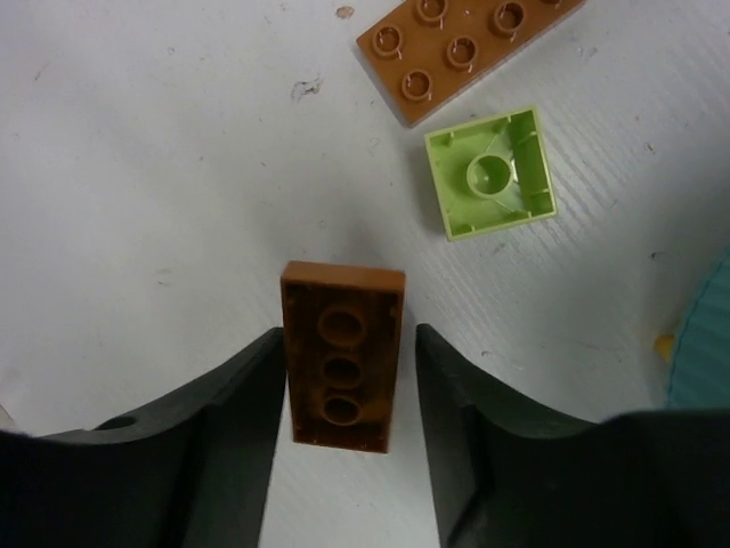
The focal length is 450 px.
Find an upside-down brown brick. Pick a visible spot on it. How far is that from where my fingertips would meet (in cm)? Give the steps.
Where the fingertips would meet: pixel (351, 335), depth: about 14.9 cm
Upside-down brown brick: pixel (343, 355), depth: about 12.5 cm
Ahead = object depth - fingertip depth = 12.5 - 14.9 = -2.4 cm
Right of the fingertips: about -0.1 cm
Down from the fingertips: about 0.2 cm
Distance = sqrt(ahead^2 + right^2 + down^2) = sqrt((-2.4)^2 + (-0.1)^2 + 0.2^2) = 2.4 cm
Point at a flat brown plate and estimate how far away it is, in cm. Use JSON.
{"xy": [462, 47], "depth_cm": 13.5}
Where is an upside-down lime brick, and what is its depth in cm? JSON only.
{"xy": [493, 171], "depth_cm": 13.1}
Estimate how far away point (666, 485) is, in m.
0.03
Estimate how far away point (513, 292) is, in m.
0.15
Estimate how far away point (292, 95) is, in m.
0.15
